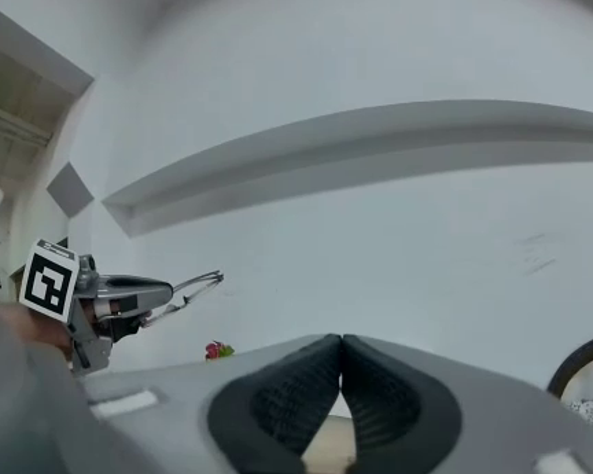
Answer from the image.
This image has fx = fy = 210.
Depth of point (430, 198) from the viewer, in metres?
Around 0.543m
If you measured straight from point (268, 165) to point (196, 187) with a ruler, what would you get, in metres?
Around 0.317m
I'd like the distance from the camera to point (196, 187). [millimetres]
Around 808mm
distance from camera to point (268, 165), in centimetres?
Around 71.5cm
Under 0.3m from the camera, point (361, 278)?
Nope
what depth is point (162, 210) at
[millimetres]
Around 864mm
